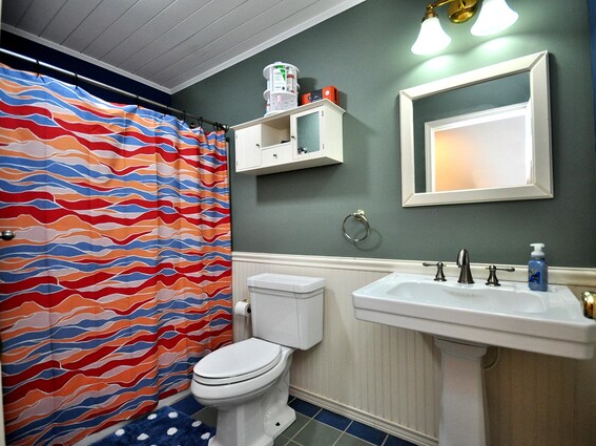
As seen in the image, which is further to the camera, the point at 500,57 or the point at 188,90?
the point at 188,90

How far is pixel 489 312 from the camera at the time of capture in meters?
0.83

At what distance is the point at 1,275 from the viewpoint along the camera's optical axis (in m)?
1.24

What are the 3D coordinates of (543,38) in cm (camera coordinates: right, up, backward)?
(101, 76, -112)

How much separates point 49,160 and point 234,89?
1290mm

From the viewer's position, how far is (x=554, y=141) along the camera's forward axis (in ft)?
3.64

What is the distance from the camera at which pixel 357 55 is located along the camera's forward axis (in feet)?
5.22

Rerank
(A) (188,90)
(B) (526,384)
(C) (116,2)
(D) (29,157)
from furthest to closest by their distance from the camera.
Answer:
1. (A) (188,90)
2. (C) (116,2)
3. (D) (29,157)
4. (B) (526,384)

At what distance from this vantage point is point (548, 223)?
1116 millimetres

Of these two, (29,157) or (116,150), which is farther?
(116,150)

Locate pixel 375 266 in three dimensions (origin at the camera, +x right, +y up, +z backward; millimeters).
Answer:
(428, -236, -1507)

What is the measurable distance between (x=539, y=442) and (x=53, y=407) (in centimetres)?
220

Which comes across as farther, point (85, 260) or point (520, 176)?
point (85, 260)

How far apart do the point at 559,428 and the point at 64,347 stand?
2257mm

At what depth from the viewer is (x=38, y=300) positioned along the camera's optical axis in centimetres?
135

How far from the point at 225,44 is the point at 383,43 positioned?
44.9 inches

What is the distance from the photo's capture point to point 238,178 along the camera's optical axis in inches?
85.9

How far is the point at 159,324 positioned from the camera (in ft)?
5.85

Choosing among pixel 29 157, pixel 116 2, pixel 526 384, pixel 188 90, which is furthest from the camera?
pixel 188 90

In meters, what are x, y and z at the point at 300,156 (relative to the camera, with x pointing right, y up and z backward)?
(0.02, 0.38, -1.59)

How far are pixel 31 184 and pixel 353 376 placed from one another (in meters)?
1.92

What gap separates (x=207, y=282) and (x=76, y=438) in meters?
1.01

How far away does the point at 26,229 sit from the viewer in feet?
4.34
